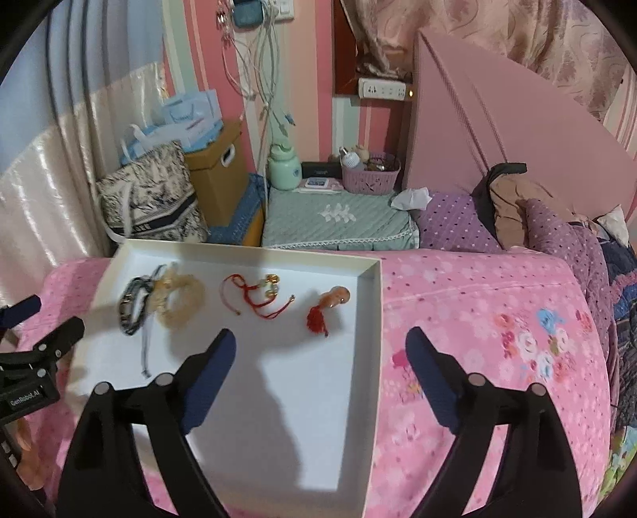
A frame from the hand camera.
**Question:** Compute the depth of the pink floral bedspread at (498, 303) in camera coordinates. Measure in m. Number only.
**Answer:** 0.223

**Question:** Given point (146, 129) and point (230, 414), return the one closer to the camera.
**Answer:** point (230, 414)

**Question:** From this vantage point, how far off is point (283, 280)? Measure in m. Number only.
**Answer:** 0.254

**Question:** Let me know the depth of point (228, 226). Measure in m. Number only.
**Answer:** 0.731

